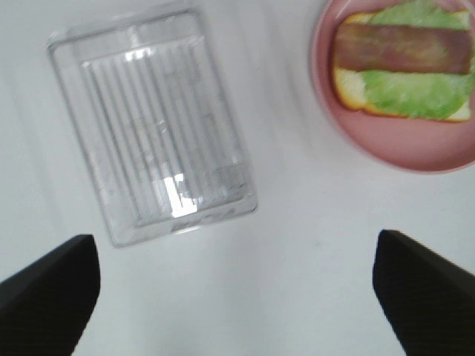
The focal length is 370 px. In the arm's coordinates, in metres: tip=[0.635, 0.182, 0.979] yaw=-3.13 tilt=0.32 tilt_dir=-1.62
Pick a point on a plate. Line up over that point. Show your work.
Plate: pixel (419, 144)
Going straight down, the gripper lands at: (225, 181)
Offset right in the image ≈ 0.192 m
Offset up in the image ≈ 0.041 m
Image right, in the arm's axes = (cos(yaw), sin(yaw)) = (cos(-3.13), sin(-3.13)) = (-1.000, -0.012)
Image up, in the arm's axes = (-sin(yaw), cos(yaw)) = (0.012, -1.000)
Move = offset right × image right + offset up × image up = 0.192 × (-1.000, -0.012) + 0.041 × (0.012, -1.000) = (-0.192, -0.043) m
New position = tip + move = (0.635, 0.182) + (-0.192, -0.043) = (0.443, 0.139) m
Length of the move = √((-0.192)² + (-0.043)²) = 0.197 m
Lined up before the move (within 0.02 m)? 0.197 ≥ 0.02, so no
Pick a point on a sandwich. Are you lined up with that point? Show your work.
Sandwich: pixel (403, 62)
Going straight down, the gripper lands at: (225, 181)
Offset right in the image ≈ 0.161 m
Offset up in the image ≈ 0.116 m
Image right, in the arm's axes = (cos(yaw), sin(yaw)) = (cos(-3.13), sin(-3.13)) = (-1.000, -0.012)
Image up, in the arm's axes = (-sin(yaw), cos(yaw)) = (0.012, -1.000)
Move = offset right × image right + offset up × image up = 0.161 × (-1.000, -0.012) + 0.116 × (0.012, -1.000) = (-0.160, -0.118) m
New position = tip + move = (0.635, 0.182) + (-0.160, -0.118) = (0.475, 0.064) m
Length of the move = √((-0.160)² + (-0.118)²) = 0.199 m
Lined up (within 0.02 m)? 0.199 ≥ 0.02, so no
